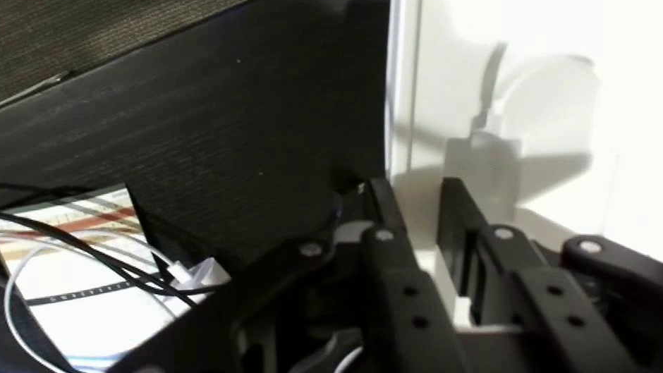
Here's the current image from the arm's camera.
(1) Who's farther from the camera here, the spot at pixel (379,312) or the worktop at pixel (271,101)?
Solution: The worktop at pixel (271,101).
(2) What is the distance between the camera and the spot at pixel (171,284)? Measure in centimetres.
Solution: 36.1 cm.
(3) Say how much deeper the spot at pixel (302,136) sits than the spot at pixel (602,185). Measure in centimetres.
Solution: 14.9 cm.
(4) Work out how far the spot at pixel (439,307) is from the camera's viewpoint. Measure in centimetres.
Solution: 9.5 cm.
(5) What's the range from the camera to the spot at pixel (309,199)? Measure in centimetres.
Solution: 34.3 cm.
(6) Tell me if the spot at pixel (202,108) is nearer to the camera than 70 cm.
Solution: Yes.
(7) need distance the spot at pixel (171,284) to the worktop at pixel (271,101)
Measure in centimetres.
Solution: 14.9 cm.
